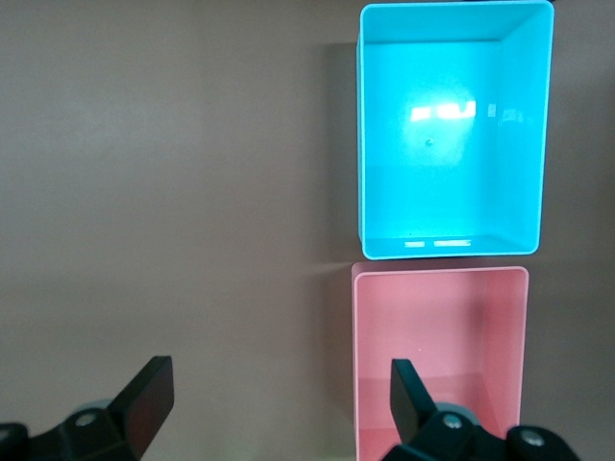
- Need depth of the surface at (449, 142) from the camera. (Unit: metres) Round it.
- 0.58 m
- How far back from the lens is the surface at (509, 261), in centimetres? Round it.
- 60 cm
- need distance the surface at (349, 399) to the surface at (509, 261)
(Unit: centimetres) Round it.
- 35 cm
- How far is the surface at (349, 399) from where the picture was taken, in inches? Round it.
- 25 in
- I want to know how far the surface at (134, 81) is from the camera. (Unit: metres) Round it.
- 0.55 m
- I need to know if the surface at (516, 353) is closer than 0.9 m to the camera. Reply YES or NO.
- YES
